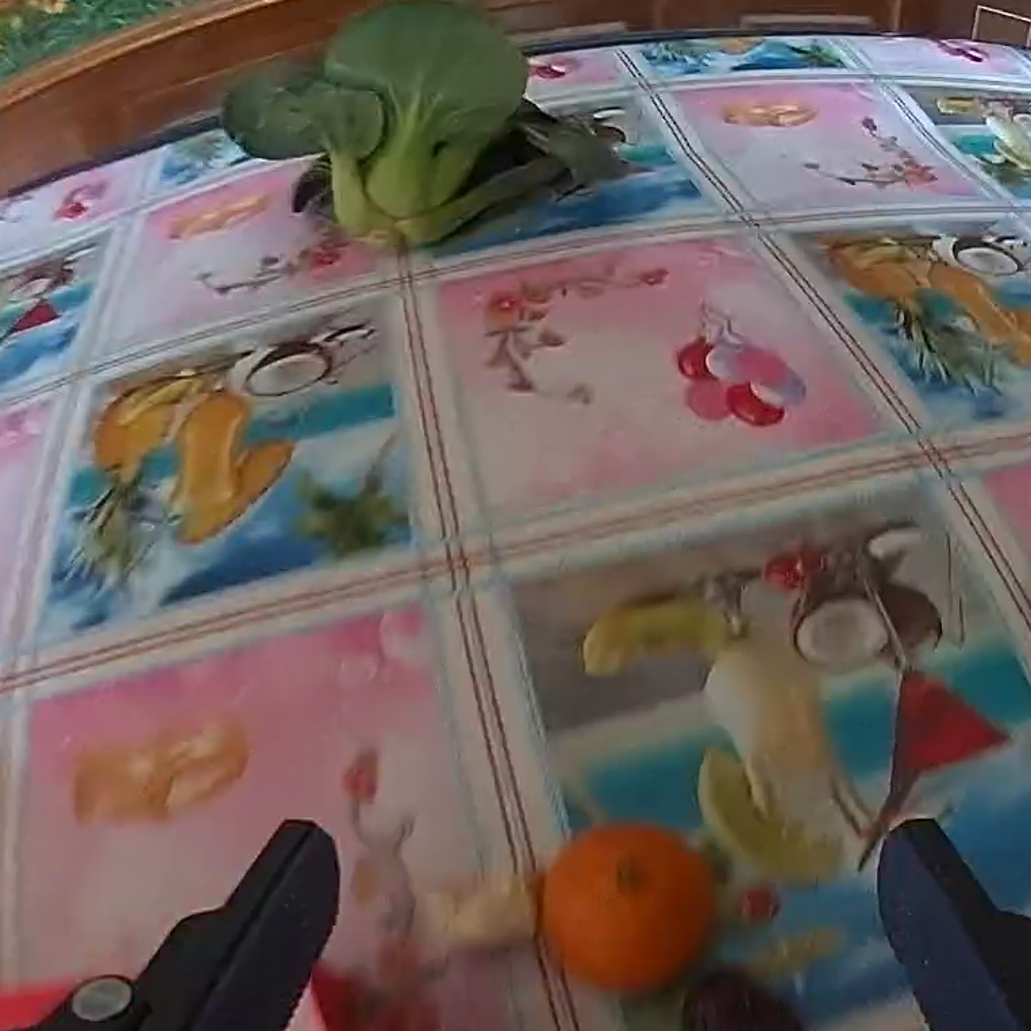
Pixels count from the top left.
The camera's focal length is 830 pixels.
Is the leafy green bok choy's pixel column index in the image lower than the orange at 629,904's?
Yes
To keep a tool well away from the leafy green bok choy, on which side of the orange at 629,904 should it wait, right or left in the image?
Right
